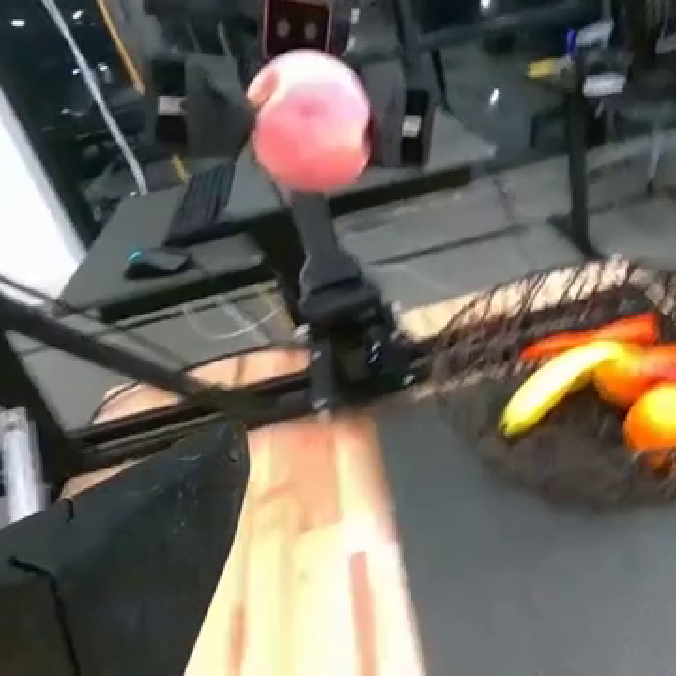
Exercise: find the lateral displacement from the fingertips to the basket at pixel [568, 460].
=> It comes to 10.6 cm to the right.
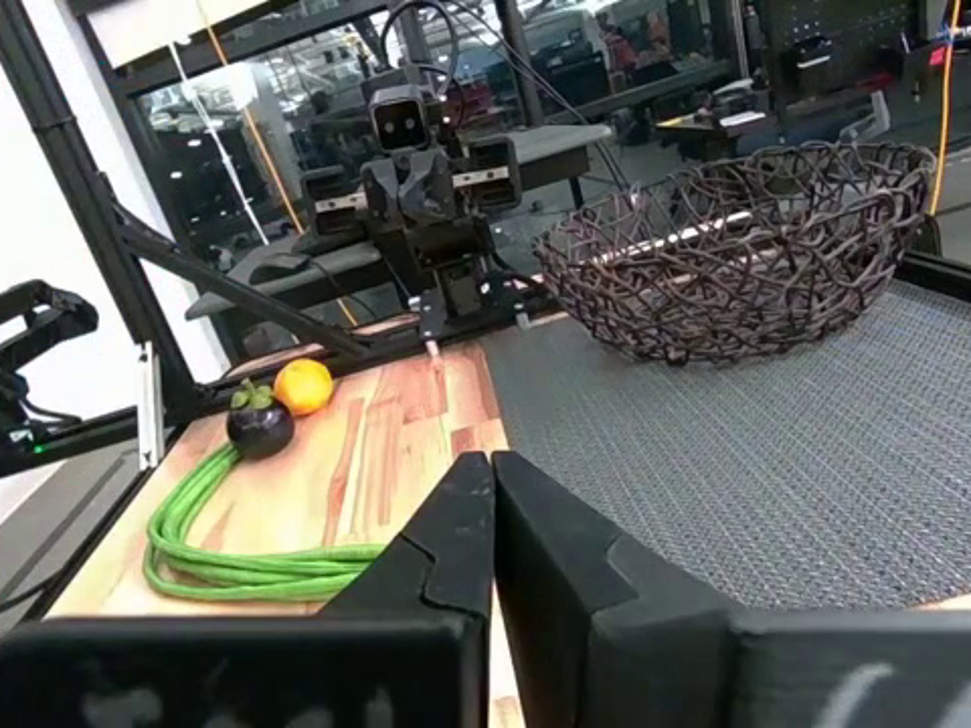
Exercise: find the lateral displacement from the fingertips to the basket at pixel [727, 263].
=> It comes to 18.8 cm to the right.
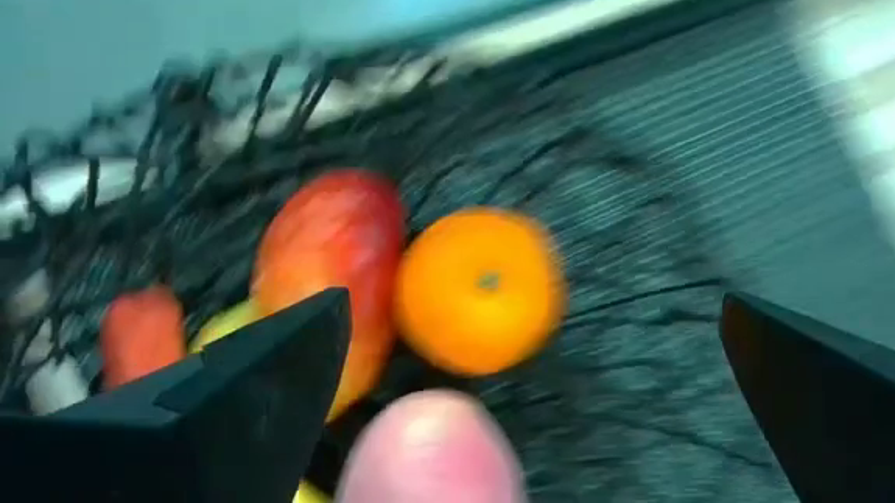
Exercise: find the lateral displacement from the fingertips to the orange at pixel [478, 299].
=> It comes to 2.1 cm to the left.
